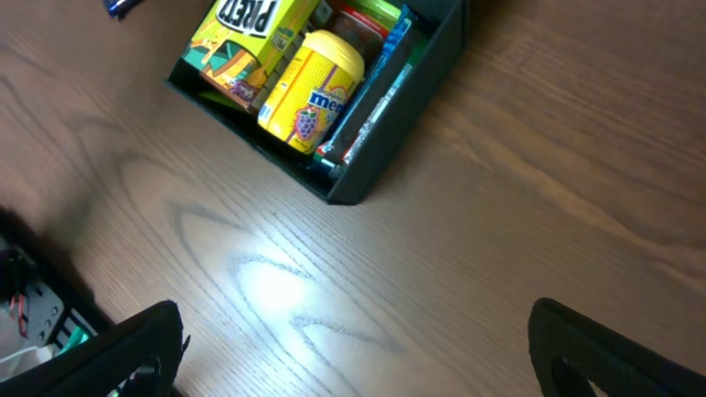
Query: How far forward, along the gripper's axis, is the box located at 346,191 from the tips of the jaws in mm? Just the number.
Result: 198
Query: Calculate the tool-frame translation, excluding approach, that aligns the gripper with the yellow can located at 322,76. Answer in mm. Just the number. Use signs: + is right and up.
Result: [-23, +40]
Query: Please estimate how far the yellow can located at 322,76 lies ahead of the gripper tips along its pointing axis. Answer in mm. Just the number.
Result: 221
